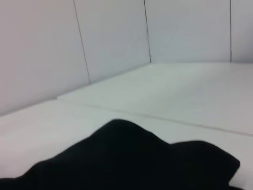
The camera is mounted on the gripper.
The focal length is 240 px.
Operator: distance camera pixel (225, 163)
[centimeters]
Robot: 29.9 cm
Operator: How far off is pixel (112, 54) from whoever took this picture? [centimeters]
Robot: 105.3 cm
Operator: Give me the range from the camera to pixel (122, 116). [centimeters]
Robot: 58.1 cm
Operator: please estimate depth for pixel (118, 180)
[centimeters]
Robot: 31.5 cm
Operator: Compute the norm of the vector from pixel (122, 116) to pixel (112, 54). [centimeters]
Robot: 52.8 cm
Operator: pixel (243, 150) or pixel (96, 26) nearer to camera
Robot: Pixel (243, 150)
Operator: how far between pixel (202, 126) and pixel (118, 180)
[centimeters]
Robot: 22.4 cm
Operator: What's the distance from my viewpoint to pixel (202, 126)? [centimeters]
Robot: 46.8 cm
